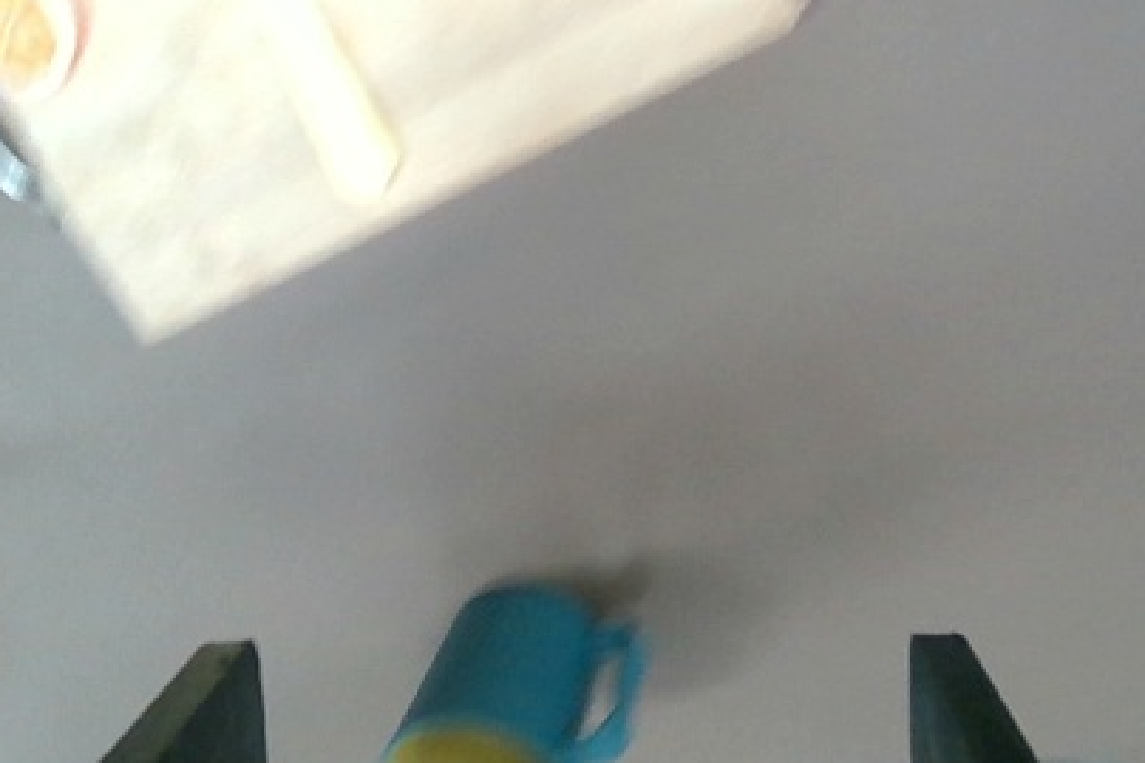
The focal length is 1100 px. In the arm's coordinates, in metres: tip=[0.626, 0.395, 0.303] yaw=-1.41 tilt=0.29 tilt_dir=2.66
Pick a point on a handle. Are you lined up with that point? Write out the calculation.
Handle: pixel (616, 639)
Going straight down, the gripper lands at: (754, 149)
Gap right in the image ≈ -0.060 m
Gap up in the image ≈ -0.240 m
Image right, in the arm's axes = (cos(yaw), sin(yaw)) = (cos(-1.41), sin(-1.41)) = (0.160, -0.987)
Image up, in the arm's axes = (-sin(yaw), cos(yaw)) = (0.987, 0.160)
Move = gap right × image right + gap up × image up = -0.060 × (0.160, -0.987) + (-0.240) × (0.987, 0.160) = (-0.246, 0.021) m
New position = tip + move = (0.626, 0.395) + (-0.246, 0.021) = (0.380, 0.416) m
Distance to move = √((-0.246)² + 0.021²) = 0.247 m
Lined up (within 0.02 m)? 0.247 ≥ 0.02, so no
